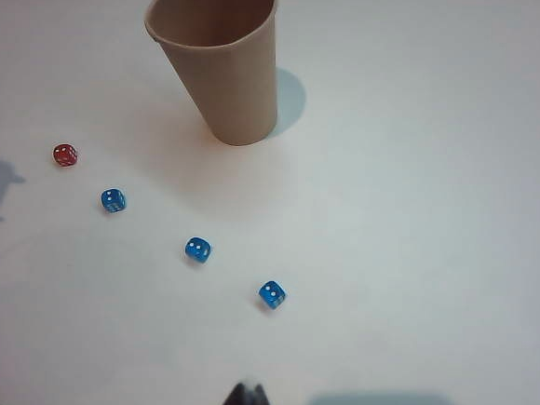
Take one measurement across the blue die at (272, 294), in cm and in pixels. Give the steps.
Real span ≈ 1.4 cm
Endpoints: (263, 285), (280, 302)
Span in the image = √((280 − 263)² + (302 − 285)²) = 24 px
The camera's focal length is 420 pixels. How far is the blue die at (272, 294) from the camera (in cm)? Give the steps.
Depth = focal length × real span ÷ span in the image = 420 × 1.4 ÷ 24 = 24.5 cm
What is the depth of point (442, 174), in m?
0.280
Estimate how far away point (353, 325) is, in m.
0.239
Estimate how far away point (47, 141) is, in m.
0.333
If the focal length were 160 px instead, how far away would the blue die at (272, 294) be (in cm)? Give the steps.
Depth = focal length × real span ÷ span in the image = 160 × 1.4 ÷ 24 = 9.3 cm
